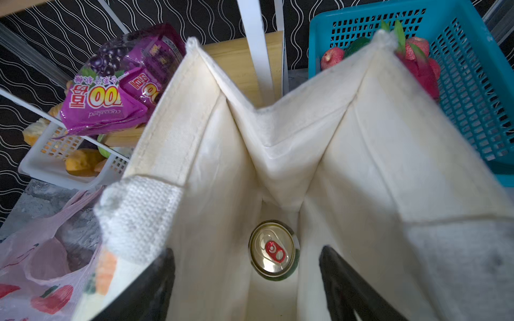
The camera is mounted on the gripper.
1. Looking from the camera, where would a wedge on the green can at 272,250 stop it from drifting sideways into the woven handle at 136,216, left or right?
Left
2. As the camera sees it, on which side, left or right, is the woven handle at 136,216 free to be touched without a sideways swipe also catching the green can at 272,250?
Left
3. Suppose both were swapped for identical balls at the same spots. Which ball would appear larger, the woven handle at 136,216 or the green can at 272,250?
The woven handle
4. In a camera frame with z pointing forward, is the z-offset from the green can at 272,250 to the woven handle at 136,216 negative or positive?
Negative
